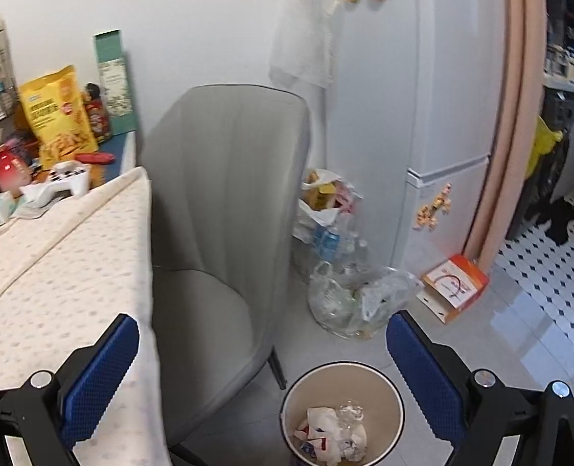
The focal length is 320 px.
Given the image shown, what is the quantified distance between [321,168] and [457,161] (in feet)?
2.014

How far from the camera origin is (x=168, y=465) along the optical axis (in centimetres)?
23.1

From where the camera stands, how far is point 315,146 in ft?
4.298

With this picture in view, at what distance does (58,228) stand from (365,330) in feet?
3.318

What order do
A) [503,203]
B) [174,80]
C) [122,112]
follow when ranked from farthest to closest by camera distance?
[503,203] > [174,80] > [122,112]

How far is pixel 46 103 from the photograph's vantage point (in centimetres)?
63.6

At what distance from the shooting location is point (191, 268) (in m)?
0.819

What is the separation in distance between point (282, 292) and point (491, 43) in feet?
3.263

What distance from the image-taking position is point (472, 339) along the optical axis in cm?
105.4

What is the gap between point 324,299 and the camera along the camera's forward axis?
1.080 m

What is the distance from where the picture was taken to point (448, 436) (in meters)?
0.064

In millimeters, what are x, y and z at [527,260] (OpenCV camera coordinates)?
(1338, 159, 1355)

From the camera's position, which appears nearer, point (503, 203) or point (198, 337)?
point (198, 337)

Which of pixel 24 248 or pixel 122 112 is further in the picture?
pixel 122 112

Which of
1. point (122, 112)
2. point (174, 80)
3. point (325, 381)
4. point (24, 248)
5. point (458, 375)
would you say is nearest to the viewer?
point (458, 375)

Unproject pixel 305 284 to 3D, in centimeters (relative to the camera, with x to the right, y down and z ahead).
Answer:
(8.3, 22.3, 134.0)

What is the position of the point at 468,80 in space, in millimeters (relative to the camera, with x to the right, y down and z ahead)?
(560, -451, 752)

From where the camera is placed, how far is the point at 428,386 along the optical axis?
80 millimetres

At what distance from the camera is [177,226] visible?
766 millimetres

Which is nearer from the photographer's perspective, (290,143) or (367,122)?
(290,143)

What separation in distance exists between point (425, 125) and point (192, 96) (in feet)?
2.029

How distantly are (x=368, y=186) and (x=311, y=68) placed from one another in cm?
49.0

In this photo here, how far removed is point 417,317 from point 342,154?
28.58 inches
